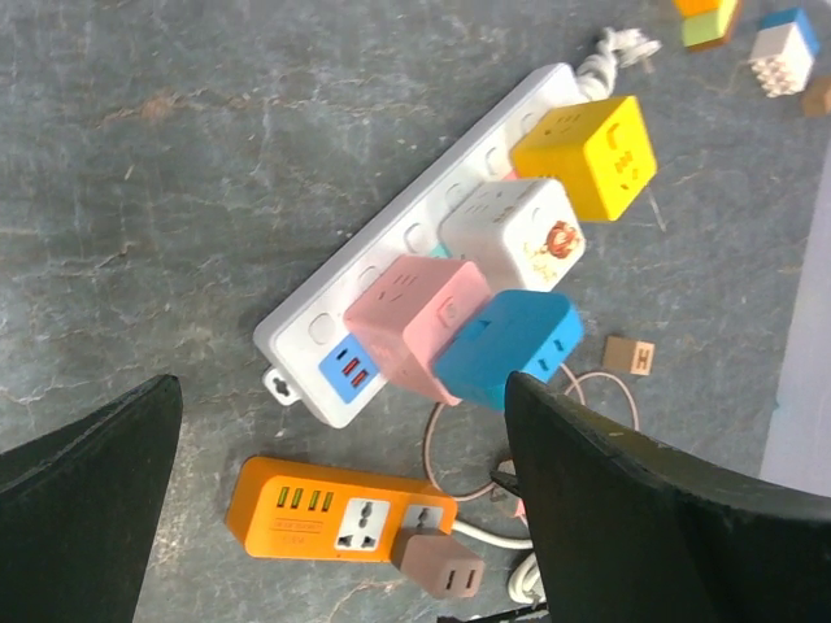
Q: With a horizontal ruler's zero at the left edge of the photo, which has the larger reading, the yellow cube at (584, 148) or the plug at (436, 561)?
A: The yellow cube.
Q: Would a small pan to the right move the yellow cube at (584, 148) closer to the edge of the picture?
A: No.
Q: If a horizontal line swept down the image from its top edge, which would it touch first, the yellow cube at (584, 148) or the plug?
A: The yellow cube.
